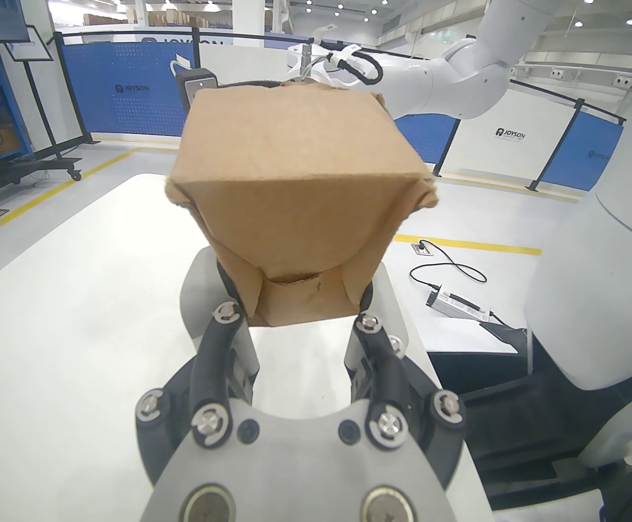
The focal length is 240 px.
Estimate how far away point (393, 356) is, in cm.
7.7
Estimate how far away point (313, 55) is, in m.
0.247
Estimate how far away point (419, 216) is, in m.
2.022
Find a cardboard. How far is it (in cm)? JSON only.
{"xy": [299, 182], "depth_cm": 5.8}
